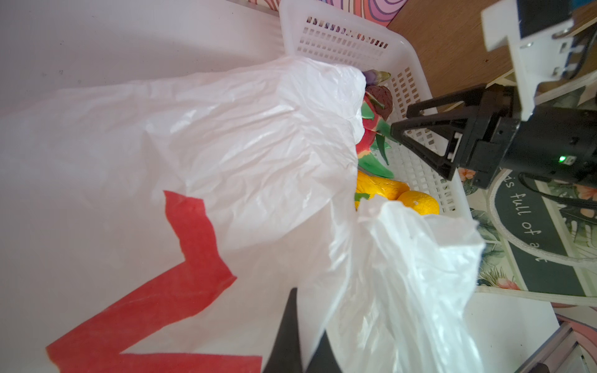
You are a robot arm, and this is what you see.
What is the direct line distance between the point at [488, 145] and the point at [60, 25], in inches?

Close to 19.2 inches.

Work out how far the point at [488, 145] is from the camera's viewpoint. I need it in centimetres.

The depth is 18.1 centimetres.

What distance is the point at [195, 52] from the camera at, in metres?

Maybe 0.322 metres.

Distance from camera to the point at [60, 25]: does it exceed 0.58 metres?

no

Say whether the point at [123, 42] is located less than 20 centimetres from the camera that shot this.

no

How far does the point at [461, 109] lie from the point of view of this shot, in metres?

Estimated at 0.190 metres.

